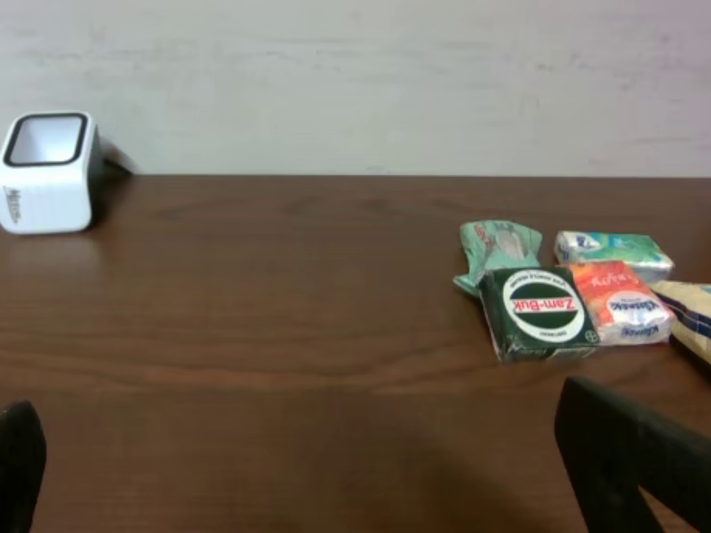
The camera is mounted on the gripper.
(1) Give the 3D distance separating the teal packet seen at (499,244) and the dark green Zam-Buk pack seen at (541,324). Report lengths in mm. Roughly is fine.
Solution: 99 millimeters
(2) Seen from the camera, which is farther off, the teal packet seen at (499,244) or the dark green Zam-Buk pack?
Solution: the teal packet
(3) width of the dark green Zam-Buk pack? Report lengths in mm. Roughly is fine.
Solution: 64 millimeters
